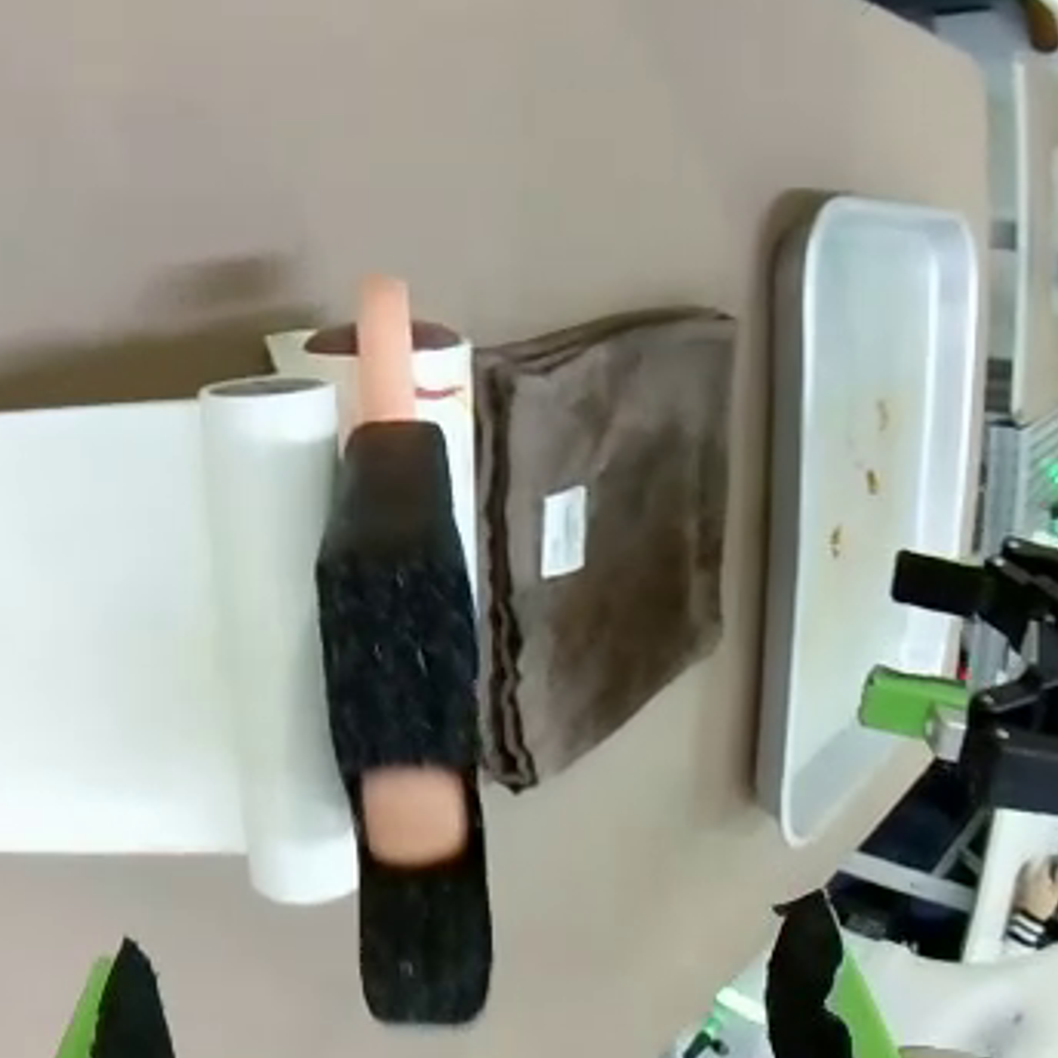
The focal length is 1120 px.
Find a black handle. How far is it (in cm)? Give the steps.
Location: (398, 736)
Edges: (332, 726), (478, 711)
Apparent span = √((478 − 332)² + (726 − 711)²) = 147 px
Physical span ≈ 2.0 cm
Distance from the camera = focal length × physical span ÷ apparent span = 1120 × 2.0 ÷ 147 = 15.2 cm
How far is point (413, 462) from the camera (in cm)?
19.1
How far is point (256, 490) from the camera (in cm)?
20.3
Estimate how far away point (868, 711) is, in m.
0.366
